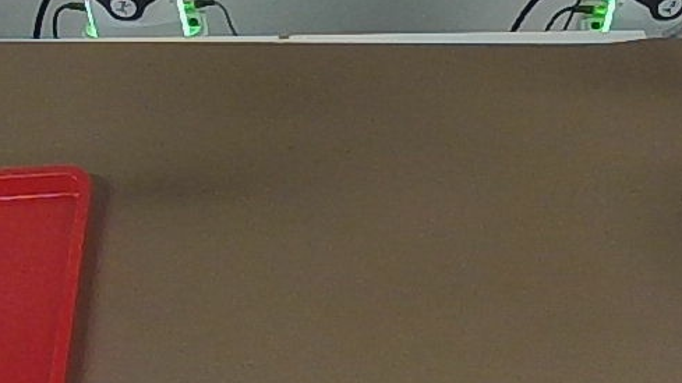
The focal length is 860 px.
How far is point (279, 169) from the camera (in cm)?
110.7
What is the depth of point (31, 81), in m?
1.187
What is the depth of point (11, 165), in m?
1.088
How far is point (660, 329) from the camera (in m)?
0.980
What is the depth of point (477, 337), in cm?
96.8
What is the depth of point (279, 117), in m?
1.159
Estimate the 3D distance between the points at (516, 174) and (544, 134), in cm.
8.2
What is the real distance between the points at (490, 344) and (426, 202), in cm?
21.0
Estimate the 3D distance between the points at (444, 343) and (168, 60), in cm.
58.1
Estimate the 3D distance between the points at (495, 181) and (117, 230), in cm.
47.5
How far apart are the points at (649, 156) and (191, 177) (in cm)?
59.8
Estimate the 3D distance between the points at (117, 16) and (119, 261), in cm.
46.1
